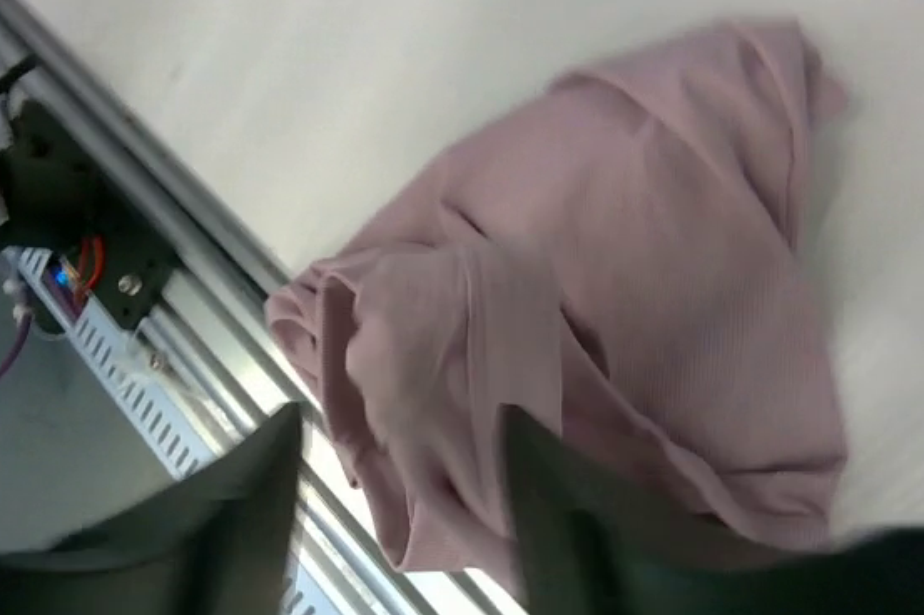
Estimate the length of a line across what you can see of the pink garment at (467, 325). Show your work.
Actual size ~ 24.3 cm
Endpoints: (284, 351), (802, 280)
Size in the image = sqrt((802 - 284)**2 + (351 - 280)**2) = 523 px
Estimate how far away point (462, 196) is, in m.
0.31
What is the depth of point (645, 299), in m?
0.26
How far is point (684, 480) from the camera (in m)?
0.25
